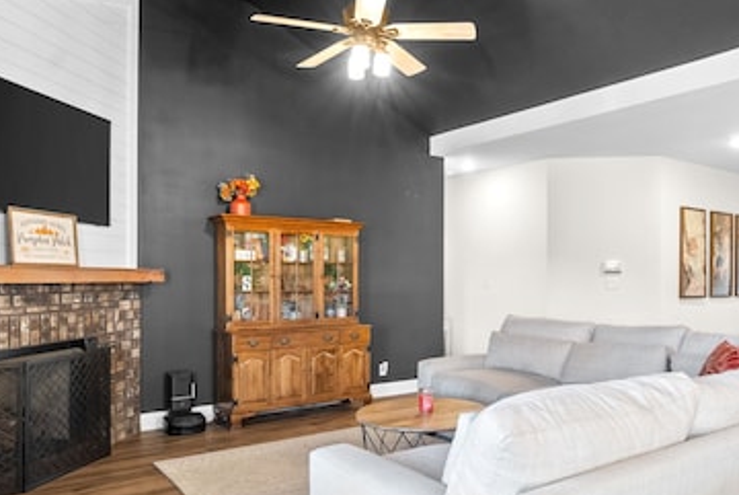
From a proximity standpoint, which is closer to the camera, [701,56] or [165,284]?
[701,56]

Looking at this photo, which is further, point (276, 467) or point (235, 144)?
point (235, 144)

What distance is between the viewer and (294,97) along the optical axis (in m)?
6.13

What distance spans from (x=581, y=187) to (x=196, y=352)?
4491 mm

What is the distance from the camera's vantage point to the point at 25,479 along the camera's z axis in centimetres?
381

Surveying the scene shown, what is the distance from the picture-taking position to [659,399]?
1.88 m

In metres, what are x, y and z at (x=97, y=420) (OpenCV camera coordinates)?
(-1.80, 1.17, 4.44)

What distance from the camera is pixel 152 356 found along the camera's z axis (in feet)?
17.5

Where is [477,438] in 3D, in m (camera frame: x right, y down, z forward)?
(0.29, 0.51, 1.63)

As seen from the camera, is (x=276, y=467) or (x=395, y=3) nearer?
(x=276, y=467)

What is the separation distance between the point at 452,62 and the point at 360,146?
4.39ft

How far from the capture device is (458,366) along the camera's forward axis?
503 cm

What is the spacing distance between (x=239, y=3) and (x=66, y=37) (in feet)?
5.12

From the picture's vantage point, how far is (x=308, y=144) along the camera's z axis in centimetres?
618

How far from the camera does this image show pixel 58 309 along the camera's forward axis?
440 centimetres

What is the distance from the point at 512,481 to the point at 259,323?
13.4 feet

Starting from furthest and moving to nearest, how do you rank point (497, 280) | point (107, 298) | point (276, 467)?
point (497, 280) > point (107, 298) > point (276, 467)

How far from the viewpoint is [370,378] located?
6.39m

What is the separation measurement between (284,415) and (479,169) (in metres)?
3.95

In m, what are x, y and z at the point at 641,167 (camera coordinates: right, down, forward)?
(3.04, -0.89, 6.74)

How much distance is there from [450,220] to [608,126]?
11.3 feet

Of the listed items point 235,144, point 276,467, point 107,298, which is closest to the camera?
point 276,467

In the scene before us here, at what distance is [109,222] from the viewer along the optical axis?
16.8 ft
